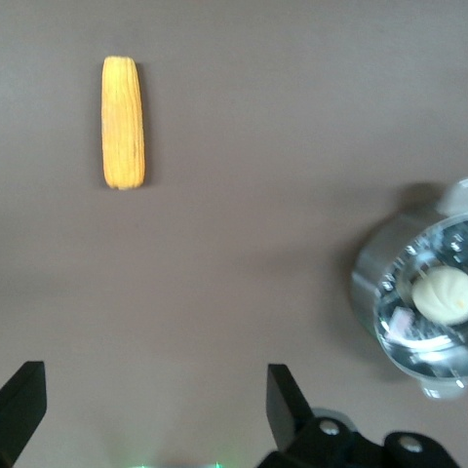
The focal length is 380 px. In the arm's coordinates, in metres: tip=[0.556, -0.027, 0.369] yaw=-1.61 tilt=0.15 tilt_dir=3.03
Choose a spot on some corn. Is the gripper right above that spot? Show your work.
Corn: at (122, 117)
Going straight down, the gripper lands at: (177, 208)
Error right in the picture ≈ -0.062 m
Error up in the picture ≈ 0.119 m
Picture right, in the arm's axes = (cos(yaw), sin(yaw)) = (cos(-1.61), sin(-1.61)) = (-0.039, -0.999)
Picture up, in the arm's axes = (-sin(yaw), cos(yaw)) = (0.999, -0.039)
Move = error right * picture right + error up * picture up = -0.062 * (-0.039, -0.999) + 0.119 * (0.999, -0.039) = (0.121, 0.057) m
Goal = tip + move = (0.556, -0.027) + (0.121, 0.057) = (0.677, 0.030) m
Length of the move = sqrt(0.121^2 + 0.057^2) = 0.134 m
Lined up (within 0.02 m)? 0.134 >= 0.02, so no
